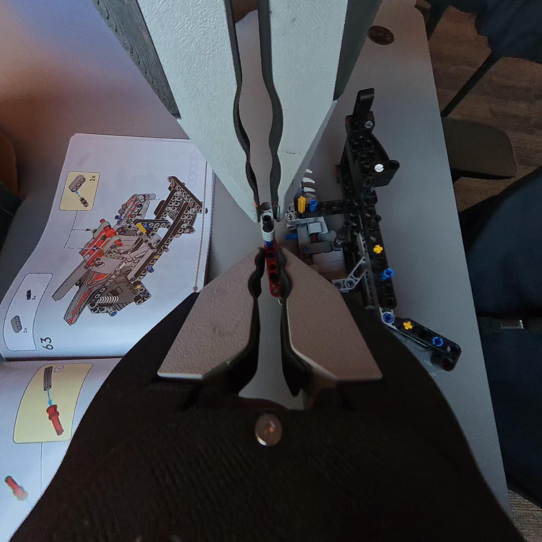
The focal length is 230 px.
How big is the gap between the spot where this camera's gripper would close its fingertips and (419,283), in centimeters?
13.7

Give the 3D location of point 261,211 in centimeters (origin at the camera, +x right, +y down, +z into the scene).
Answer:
(-0.6, -3.5, 13.4)

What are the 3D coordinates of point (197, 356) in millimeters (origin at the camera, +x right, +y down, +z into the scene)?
(-23, 26, 70)

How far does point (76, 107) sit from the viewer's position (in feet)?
0.706

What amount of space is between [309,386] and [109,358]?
0.151m

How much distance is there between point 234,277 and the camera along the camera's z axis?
104 millimetres

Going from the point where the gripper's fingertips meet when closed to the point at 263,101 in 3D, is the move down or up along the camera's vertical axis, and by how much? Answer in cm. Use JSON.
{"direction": "up", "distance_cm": 16.3}

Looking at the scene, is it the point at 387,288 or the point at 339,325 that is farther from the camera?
the point at 387,288

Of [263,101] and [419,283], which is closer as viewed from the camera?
[419,283]

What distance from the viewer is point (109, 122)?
21.4cm

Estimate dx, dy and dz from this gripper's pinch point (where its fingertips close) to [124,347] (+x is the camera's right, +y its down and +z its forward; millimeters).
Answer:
(-99, 67, 3)

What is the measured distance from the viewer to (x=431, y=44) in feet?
4.891

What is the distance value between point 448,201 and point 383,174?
0.131 metres

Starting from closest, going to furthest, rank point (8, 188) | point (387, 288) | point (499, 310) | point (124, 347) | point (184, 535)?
1. point (184, 535)
2. point (387, 288)
3. point (124, 347)
4. point (8, 188)
5. point (499, 310)

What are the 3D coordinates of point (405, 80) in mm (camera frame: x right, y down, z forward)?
(158, -223, 267)

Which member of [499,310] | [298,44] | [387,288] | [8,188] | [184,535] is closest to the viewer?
[184,535]

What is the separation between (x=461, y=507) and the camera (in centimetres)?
4.0

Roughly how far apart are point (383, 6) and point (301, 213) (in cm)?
36.4

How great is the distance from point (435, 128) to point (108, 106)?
337mm

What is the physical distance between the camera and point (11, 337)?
0.145 meters

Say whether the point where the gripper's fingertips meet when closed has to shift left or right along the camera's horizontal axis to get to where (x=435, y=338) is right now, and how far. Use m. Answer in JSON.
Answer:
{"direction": "right", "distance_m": 0.089}

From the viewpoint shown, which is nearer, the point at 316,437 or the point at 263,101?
the point at 316,437

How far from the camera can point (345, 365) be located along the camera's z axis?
0.067 metres

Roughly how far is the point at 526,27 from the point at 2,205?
1.513 ft

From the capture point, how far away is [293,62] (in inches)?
3.10

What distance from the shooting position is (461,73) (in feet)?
4.729

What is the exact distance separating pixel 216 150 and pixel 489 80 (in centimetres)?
230.7
